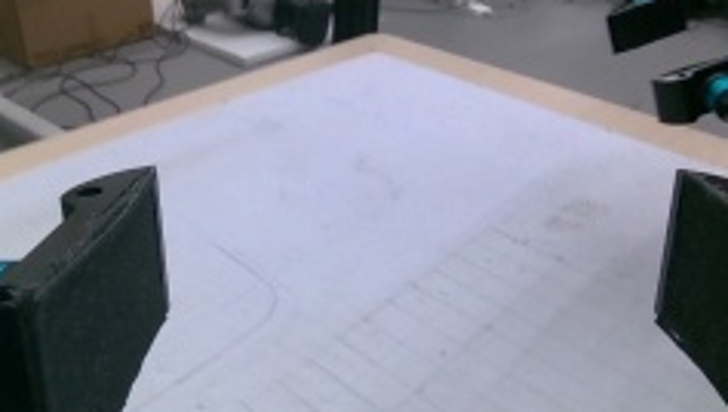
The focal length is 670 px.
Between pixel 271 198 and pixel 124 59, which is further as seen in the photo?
pixel 124 59

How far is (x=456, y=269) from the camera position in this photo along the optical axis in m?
0.38

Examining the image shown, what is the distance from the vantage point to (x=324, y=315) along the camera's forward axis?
343 mm

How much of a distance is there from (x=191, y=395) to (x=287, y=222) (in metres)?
0.14

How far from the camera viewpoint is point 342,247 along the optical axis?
1.288ft

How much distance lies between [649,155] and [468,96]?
0.524ft

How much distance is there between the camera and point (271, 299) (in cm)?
34.9

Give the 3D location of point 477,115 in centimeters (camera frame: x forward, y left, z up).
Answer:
(56.0, -9.5, 7.7)

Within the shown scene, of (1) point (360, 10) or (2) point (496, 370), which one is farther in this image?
(1) point (360, 10)

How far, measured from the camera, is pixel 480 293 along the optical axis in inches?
14.32

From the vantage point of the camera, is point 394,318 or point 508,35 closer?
point 394,318

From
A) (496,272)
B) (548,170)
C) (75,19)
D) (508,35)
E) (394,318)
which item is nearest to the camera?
(394,318)

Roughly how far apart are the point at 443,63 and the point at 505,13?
8.548ft

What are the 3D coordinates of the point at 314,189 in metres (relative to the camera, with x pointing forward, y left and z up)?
(0.444, 0.033, 0.012)

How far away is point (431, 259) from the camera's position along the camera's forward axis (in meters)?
0.39

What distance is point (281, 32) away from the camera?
2.54m

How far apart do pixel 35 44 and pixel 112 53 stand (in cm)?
27.1

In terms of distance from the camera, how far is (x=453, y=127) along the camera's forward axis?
538 millimetres

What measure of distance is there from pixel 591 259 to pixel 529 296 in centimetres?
5.6

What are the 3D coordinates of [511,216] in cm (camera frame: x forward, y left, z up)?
(43.0, -9.4, -0.6)

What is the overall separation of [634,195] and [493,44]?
2.40 m

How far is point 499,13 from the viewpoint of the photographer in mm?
3113

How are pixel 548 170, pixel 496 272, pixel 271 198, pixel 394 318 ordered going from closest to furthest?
pixel 394 318, pixel 496 272, pixel 271 198, pixel 548 170
